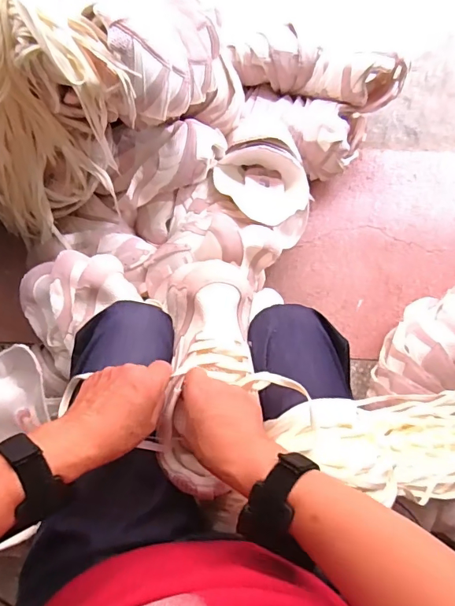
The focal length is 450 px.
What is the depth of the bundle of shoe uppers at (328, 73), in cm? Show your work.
Opposite edges: (227, 46), (402, 86)
True size ≈ 35.8 cm
Size in pixels = sqrt((402 - 227)^2 + (86 - 46)^2) = 180 px
Depth = focal length * true size / size in pixels = 450 * 35.8 / 180 = 89.5 cm
